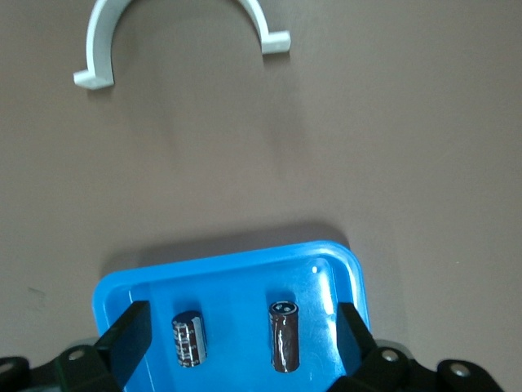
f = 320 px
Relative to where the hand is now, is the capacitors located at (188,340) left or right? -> left
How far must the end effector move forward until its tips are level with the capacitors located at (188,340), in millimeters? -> About 136 mm along the axis.
